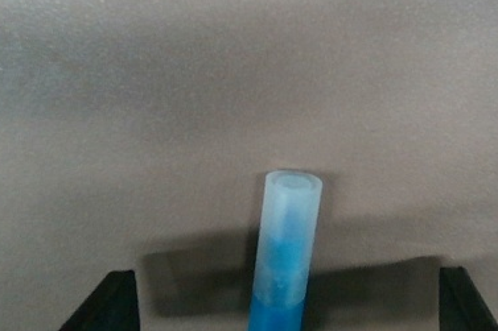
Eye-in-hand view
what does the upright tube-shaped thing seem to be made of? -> translucent plastic
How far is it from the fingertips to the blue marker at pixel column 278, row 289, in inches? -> 1
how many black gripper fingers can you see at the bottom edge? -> two
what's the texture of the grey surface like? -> it looks mostly smooth with a fine, grainy speckle.
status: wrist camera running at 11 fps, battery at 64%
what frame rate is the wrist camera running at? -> 11 fps
